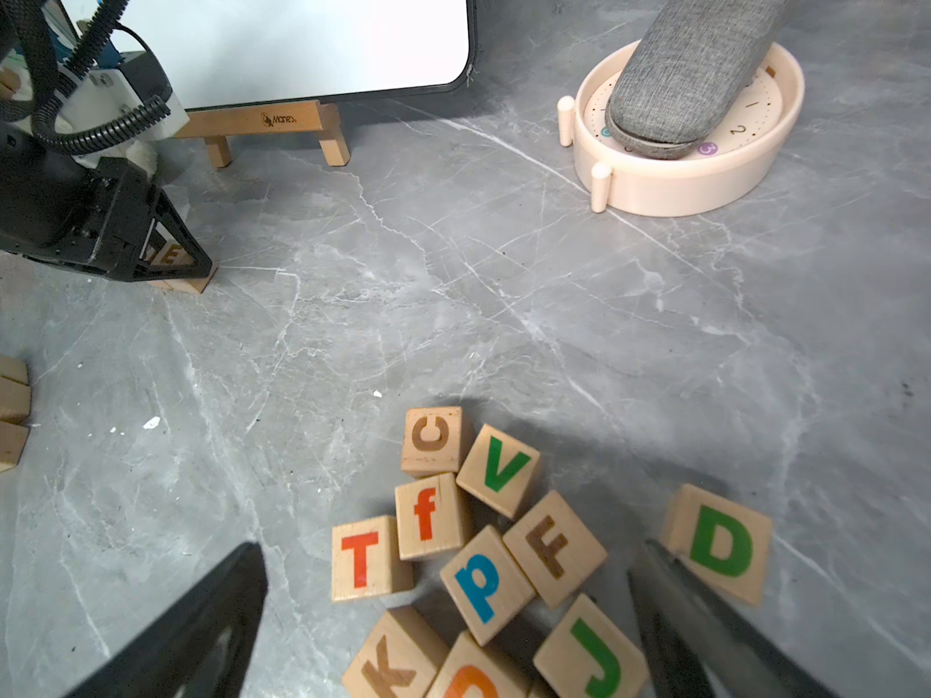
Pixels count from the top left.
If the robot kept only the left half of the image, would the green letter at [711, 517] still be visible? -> no
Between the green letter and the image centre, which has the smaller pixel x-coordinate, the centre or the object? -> the centre
